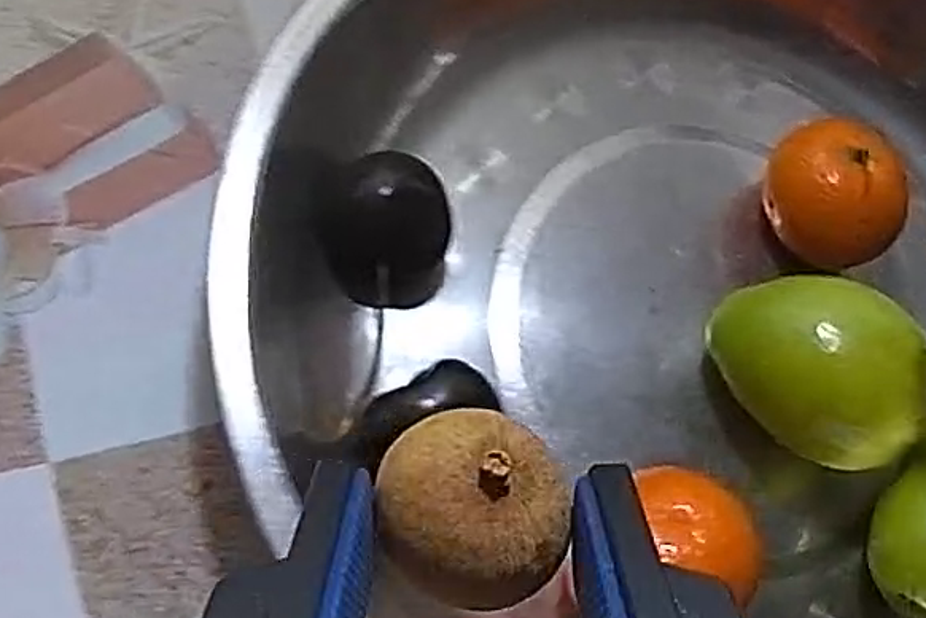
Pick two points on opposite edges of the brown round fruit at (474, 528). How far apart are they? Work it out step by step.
Actual span ≈ 2.5 cm
Edge pixels: (474, 410), (474, 609)
Span in pixels = 609 - 410 = 199 px
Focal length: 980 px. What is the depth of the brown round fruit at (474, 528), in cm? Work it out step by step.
Distance = focal length × actual span / span in pixels = 980 × 2.5 / 199 = 12.3 cm
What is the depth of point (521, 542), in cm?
11.3
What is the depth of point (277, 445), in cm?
16.0
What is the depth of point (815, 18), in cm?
25.8
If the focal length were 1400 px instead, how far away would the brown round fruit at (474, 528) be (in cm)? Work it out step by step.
Distance = focal length × actual span / span in pixels = 1400 × 2.5 / 199 = 17.6 cm
